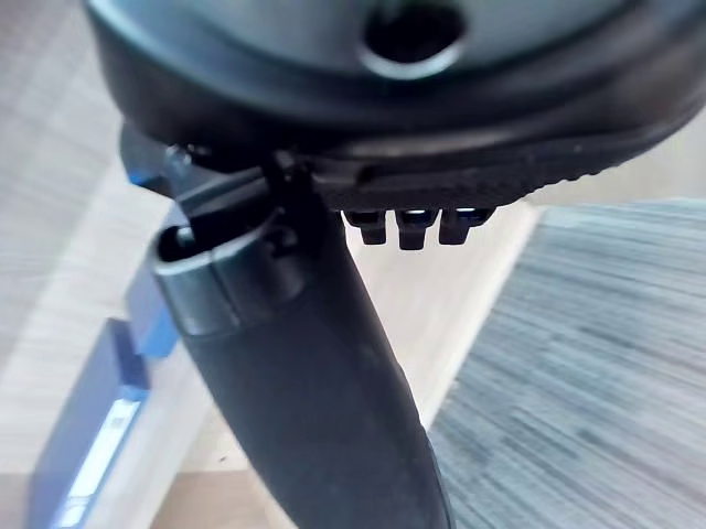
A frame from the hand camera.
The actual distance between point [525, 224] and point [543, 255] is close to 3 inches.
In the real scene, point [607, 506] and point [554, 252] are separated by 15 inches, point to point.
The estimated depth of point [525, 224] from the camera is 25 inches.
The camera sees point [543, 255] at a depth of 25 inches.
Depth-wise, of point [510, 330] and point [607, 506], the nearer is point [607, 506].
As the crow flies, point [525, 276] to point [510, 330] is 4 inches.
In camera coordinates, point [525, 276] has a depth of 25 inches.
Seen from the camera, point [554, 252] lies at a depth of 24 inches.
